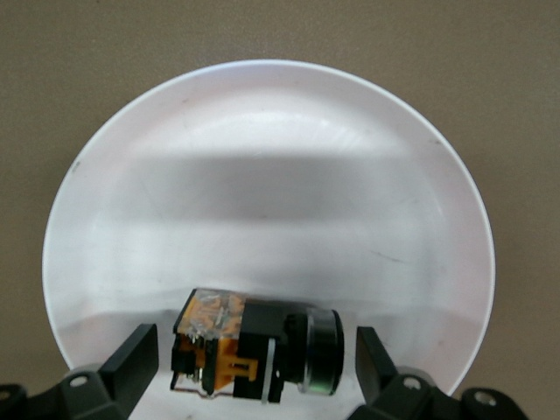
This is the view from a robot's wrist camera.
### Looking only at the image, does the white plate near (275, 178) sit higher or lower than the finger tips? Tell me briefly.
The white plate near (275, 178) is higher in the image.

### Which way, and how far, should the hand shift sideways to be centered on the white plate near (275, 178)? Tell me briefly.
Approximately 0.008 m right.

